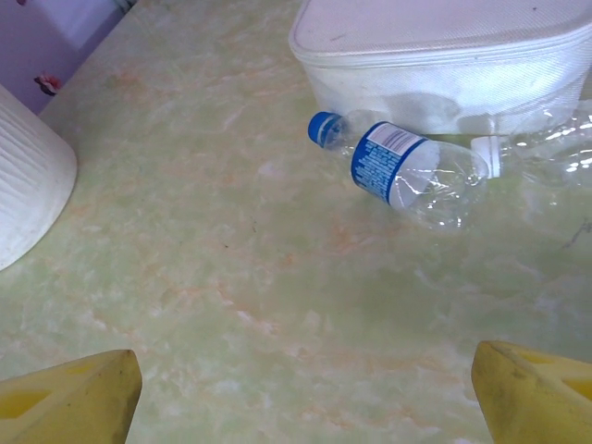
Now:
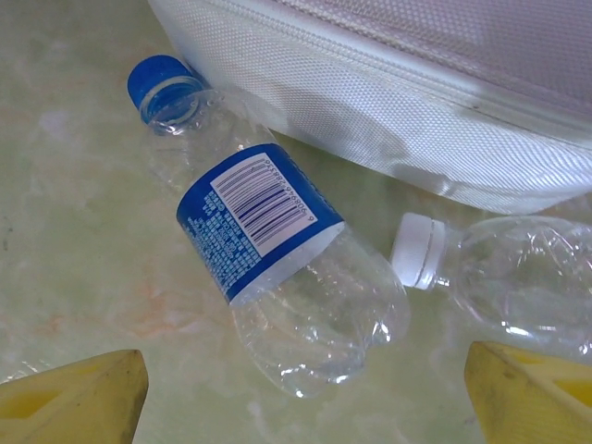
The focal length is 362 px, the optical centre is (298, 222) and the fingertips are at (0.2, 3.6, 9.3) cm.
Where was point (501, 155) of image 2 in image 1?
[505, 81]
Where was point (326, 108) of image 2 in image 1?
[410, 99]
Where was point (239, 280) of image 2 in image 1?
[392, 172]
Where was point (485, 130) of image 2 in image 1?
[489, 70]
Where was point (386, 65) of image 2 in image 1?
[429, 58]
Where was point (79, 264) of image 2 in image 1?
[295, 227]
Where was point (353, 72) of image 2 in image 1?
[417, 71]
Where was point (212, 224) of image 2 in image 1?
[372, 154]
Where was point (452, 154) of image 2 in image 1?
[483, 95]
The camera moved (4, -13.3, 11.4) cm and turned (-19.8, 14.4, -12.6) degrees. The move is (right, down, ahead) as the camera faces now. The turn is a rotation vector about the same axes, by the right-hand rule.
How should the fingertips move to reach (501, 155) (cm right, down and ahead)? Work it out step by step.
Match in image 1: (505, 81)
Lens distortion: small
With the camera's turn undone = (505, 81) rotated by (19.8, -14.4, 12.6) degrees = (464, -14)
Shift in y = -14 − 155 = -169 px
Pixels from centre = -14 − 222 = -236 px
Depth = (focal length × move down − pixels from centre × move ahead) / shift = (362 × (-13.3) − (-236) × 11.4) / (-169) = (-4814.6 − (-2690.4)) / (-169) = -2124.2 / (-169) = 12.6 cm
Right of the camera = (x − centre x) × depth / focal length = (501 − 298) × 12.6 / 362 = 7.1 cm
Down from the camera = (y − centre y) × depth / focal length = (155 − 222) × 12.6 / 362 = -2.3 cm
Offset = (right, down, depth) − fingertips = (7.1, -2.3, 12.6) − (0.2, 3.6, 9.3) = (6.9, -5.9, 3.3) cm
Between the fingers? no
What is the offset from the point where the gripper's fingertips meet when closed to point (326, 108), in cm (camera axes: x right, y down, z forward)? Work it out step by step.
Match in image 1: (410, 99)
Lens distortion: small
With the camera's turn undone = (410, 99) rotated by (19.8, -14.4, 12.6) degrees = (369, -29)
Shift in y = -29 − 108 = -137 px
Pixels from centre = -29 − 222 = -251 px
Depth = (focal length × move down − pixels from centre × move ahead) / shift = (362 × (-13.3) − (-251) × 11.4) / (-137) = (-4814.6 − (-2861.4)) / (-137) = -1953.2 / (-137) = 14.3 cm
Right of the camera = (x − centre x) × depth / focal length = (326 − 298) × 14.3 / 362 = 1.1 cm
Down from the camera = (y − centre y) × depth / focal length = (108 − 222) × 14.3 / 362 = -4.5 cm
Offset = (right, down, depth) − fingertips = (1.1, -4.5, 14.3) − (0.2, 3.6, 9.3) = (0.9, -8.1, 5.0) cm
Between the fingers? no
